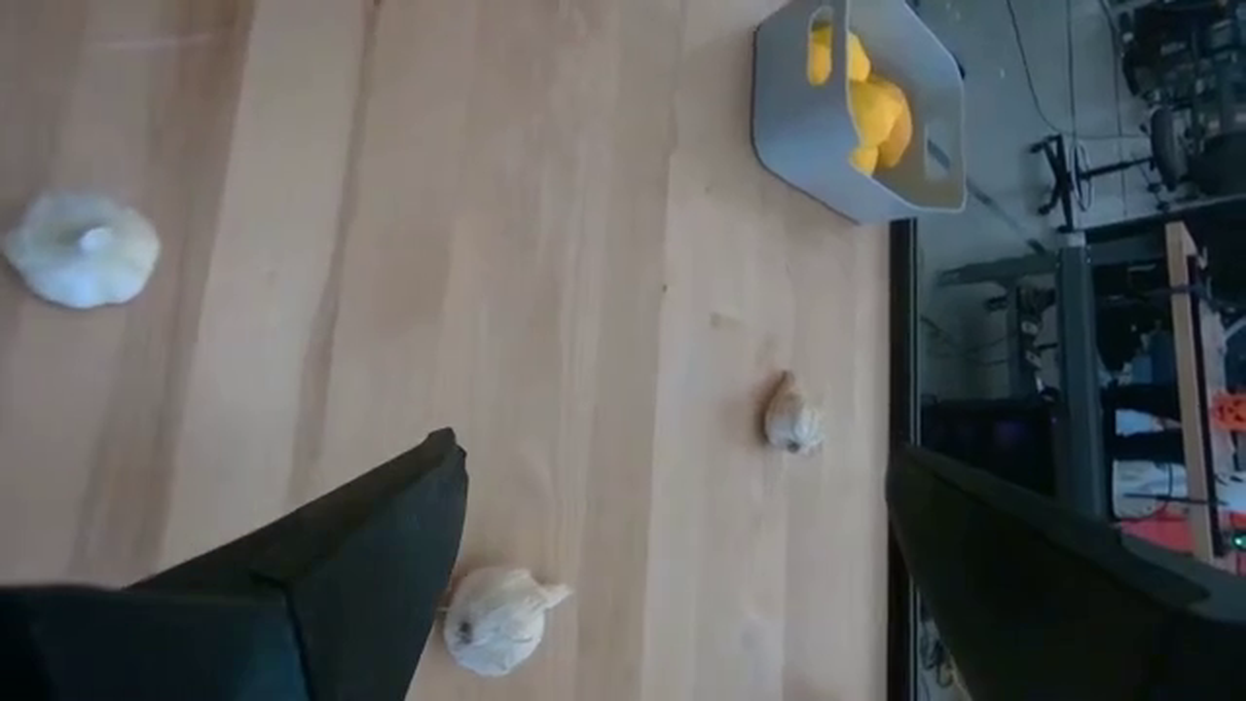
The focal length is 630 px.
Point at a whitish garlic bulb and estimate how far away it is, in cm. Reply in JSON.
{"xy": [84, 244], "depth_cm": 19.1}
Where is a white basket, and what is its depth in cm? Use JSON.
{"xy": [803, 117], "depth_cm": 43.0}
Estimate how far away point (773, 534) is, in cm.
45.0
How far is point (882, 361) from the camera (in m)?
0.578
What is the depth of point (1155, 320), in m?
2.341
